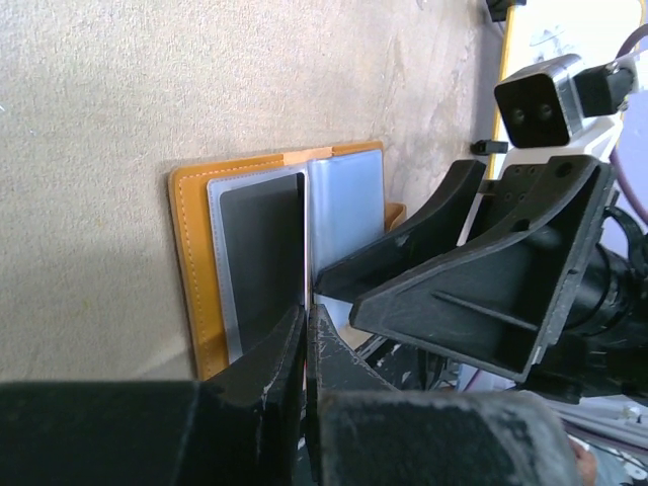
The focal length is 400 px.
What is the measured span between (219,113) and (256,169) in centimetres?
2.5

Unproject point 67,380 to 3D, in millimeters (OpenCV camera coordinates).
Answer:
(-76, 39, 113)

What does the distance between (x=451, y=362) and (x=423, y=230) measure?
0.239 metres

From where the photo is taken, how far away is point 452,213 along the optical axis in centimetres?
22.2

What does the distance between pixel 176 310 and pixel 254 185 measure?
0.183 ft

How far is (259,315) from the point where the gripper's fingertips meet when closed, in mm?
30

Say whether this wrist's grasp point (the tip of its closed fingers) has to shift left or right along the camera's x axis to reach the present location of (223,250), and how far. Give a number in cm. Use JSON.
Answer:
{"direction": "left", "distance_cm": 3.1}

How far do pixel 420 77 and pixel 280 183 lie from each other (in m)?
0.192

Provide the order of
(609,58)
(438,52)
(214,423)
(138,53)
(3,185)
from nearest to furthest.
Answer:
(214,423) < (3,185) < (138,53) < (438,52) < (609,58)

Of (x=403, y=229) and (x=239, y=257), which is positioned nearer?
(x=239, y=257)

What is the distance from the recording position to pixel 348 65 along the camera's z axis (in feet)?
0.713

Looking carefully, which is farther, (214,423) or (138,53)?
(138,53)

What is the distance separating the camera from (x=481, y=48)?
1.421ft

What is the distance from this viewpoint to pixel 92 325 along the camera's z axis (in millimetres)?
118

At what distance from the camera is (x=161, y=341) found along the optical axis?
0.139m

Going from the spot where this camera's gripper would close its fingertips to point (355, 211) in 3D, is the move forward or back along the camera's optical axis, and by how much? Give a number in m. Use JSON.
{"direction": "forward", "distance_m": 0.068}

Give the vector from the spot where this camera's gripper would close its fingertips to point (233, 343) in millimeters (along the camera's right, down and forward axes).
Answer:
(-30, 14, 9)

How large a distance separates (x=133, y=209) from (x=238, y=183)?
39 mm

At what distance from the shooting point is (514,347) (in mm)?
174

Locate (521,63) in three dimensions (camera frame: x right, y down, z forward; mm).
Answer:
(205, -195, 415)

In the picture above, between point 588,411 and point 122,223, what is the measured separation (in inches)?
29.20

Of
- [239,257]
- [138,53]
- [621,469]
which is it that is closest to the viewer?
[138,53]

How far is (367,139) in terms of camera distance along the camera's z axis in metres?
0.244

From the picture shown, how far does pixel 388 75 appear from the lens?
25.7cm

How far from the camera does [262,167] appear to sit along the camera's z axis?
161 millimetres

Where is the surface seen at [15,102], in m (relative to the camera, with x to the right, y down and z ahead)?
(-0.077, -0.035, 0.096)

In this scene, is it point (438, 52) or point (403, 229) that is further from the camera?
point (438, 52)
